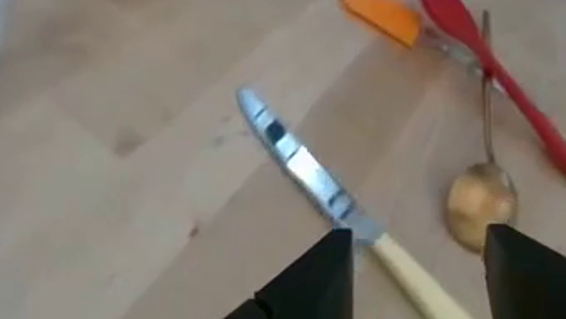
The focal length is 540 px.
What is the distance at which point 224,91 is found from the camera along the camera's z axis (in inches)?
11.37

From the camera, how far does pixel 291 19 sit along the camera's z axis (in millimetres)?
332

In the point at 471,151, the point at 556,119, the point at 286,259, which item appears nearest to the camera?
the point at 286,259

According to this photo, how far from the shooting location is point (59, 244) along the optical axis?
0.743ft

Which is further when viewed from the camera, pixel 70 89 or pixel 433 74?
pixel 433 74

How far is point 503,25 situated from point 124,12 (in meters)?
0.29

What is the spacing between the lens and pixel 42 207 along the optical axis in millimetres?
231

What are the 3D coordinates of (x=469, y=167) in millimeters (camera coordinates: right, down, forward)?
(111, 5, 308)

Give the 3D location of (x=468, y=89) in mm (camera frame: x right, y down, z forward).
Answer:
(129, -49, 361)

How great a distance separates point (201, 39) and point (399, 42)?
0.14 meters

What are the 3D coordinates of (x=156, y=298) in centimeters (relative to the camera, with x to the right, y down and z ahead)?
(-5.0, 5.6, 22.8)

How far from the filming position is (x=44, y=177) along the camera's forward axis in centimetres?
23.7

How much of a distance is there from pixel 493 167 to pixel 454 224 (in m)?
0.04

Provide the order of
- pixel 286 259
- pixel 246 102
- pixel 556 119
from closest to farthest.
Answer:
pixel 286 259, pixel 246 102, pixel 556 119

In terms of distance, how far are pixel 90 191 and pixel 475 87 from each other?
0.837ft

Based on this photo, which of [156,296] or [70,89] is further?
[70,89]

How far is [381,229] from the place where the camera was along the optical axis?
0.896ft

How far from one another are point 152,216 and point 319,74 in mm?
130

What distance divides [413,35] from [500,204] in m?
0.13

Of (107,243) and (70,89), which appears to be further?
(70,89)

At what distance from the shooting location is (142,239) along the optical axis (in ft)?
0.78

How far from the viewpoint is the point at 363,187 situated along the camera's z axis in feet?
0.95

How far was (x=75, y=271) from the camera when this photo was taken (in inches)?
8.81
